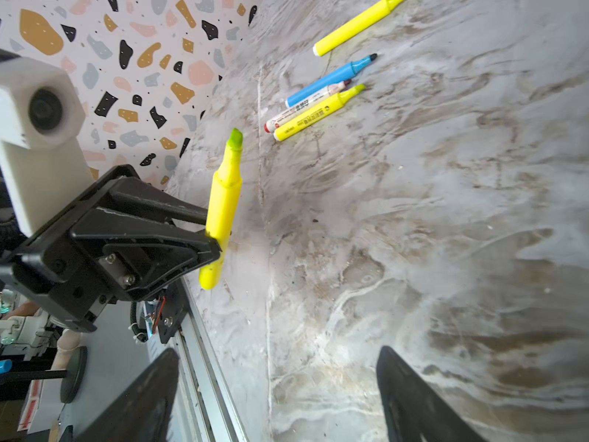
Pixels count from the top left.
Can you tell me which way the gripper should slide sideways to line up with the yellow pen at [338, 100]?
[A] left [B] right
[B]
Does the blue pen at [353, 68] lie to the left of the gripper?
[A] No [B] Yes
[A]
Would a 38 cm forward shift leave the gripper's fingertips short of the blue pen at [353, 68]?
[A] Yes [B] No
[B]
